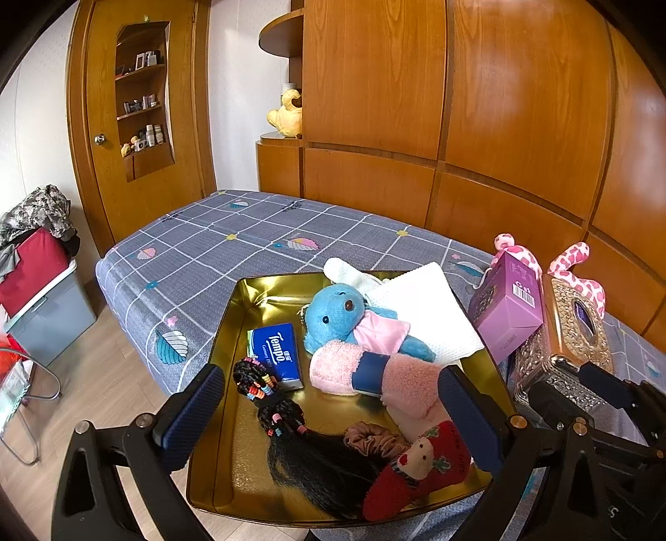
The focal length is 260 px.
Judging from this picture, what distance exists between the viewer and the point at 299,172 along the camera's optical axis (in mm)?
738

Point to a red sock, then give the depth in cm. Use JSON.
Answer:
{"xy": [416, 470], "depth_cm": 13.8}

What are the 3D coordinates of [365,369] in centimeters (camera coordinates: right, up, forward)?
(3.2, -7.4, 22.7)

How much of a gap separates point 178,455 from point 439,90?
66.6 centimetres

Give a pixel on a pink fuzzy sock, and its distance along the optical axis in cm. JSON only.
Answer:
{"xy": [399, 382], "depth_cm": 21.3}

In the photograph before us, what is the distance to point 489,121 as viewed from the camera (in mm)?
377

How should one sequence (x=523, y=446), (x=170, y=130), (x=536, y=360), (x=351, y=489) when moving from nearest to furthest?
(x=523, y=446) < (x=351, y=489) < (x=536, y=360) < (x=170, y=130)

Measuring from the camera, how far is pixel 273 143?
77.1 cm

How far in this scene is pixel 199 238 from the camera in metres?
0.55

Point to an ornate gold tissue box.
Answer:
[570, 329]

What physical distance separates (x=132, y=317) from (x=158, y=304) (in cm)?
6.4

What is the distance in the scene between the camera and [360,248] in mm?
505

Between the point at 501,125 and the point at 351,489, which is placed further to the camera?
the point at 501,125

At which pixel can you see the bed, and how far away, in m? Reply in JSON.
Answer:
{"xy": [233, 245], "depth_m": 0.519}

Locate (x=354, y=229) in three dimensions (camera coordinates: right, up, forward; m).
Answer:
(0.054, 0.140, 0.575)

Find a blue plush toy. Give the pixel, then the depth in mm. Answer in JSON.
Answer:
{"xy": [337, 314], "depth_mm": 261}

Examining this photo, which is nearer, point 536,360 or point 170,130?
point 536,360

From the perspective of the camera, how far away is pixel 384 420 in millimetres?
235

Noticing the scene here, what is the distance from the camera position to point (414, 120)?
0.47m

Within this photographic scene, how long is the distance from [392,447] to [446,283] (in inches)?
8.16

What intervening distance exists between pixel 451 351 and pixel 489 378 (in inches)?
2.19

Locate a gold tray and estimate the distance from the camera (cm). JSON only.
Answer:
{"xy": [233, 316], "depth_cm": 30.8}

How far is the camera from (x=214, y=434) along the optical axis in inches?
7.89
